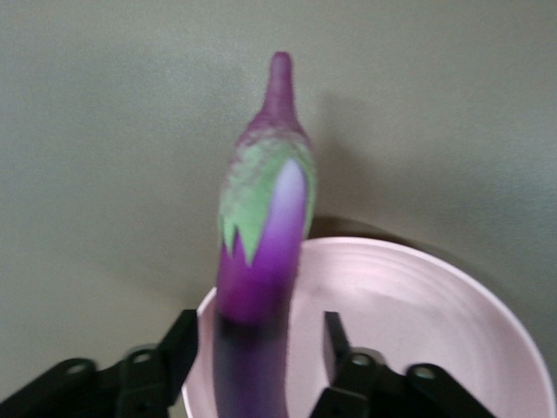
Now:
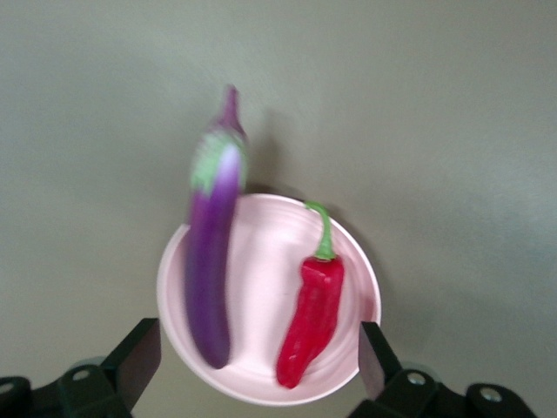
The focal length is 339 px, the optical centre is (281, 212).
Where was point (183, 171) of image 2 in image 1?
[198, 202]
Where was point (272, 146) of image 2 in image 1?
[338, 155]
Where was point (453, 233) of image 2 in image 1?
out of view
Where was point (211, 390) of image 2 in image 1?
out of view
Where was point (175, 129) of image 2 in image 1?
[183, 139]
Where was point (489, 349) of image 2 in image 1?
out of view
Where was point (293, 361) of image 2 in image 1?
out of view
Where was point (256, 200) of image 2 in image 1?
[320, 245]
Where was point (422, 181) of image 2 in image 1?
out of view
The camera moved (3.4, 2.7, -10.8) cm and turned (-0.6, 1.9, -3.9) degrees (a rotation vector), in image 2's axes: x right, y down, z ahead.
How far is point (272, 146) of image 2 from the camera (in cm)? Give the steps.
Match in image 1: (338, 155)
Lens distortion: small
Without the rotation = (338, 155) rotated by (0.6, -1.9, 3.9) degrees = (330, 155)
Parallax in x = 330 - 272 = 58 px
Pixels from centre = 330 - 281 = 49 px
Depth = (focal length * move right - pixels from centre * move ahead) / parallax = (339 * 3.4 - 49 * (-10.8)) / 58 = (1152.6 - (-529.2)) / 58 = 1681.8 / 58 = 29.0 cm
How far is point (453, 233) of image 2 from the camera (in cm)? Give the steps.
Match in image 1: out of view, so can't triangulate
Depth by eye: about 27.8 cm
